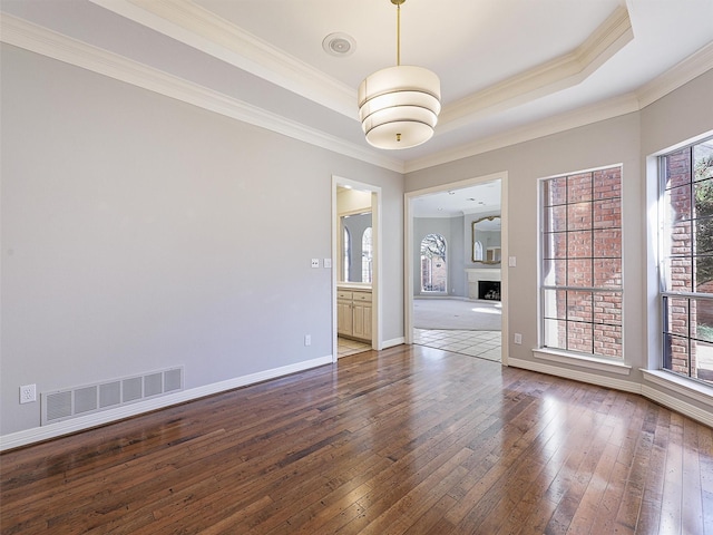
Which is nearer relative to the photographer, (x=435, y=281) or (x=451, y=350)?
(x=451, y=350)

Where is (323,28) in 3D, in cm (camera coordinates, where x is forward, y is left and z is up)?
(254, 26, 187)

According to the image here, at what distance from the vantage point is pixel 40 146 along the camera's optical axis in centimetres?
231

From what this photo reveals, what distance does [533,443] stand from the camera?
229 cm

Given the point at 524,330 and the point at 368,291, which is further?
the point at 368,291

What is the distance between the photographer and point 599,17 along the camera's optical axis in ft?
7.95

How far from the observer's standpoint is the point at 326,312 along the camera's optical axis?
13.7 feet

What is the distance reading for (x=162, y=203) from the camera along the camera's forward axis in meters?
2.86

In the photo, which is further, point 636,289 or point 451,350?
point 451,350

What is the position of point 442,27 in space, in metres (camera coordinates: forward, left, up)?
(2.54, -0.67, 1.87)

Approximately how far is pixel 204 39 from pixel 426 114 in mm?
1822

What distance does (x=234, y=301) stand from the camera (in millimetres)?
3312

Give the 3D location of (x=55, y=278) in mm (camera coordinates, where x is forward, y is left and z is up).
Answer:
(2371, 2194, -77)

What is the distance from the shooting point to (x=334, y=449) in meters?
2.23

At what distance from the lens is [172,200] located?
2.91 m

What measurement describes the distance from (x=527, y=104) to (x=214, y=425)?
13.6ft

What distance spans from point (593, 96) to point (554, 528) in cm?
357

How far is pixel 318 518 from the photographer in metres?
1.62

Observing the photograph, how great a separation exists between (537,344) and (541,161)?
2153 millimetres

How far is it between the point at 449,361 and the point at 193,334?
306 cm

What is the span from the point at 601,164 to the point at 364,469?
367cm

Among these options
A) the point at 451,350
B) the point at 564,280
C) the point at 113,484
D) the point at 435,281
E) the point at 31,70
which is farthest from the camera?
the point at 435,281

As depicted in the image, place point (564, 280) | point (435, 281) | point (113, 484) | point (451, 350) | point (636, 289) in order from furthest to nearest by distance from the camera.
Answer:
point (435, 281)
point (451, 350)
point (564, 280)
point (636, 289)
point (113, 484)
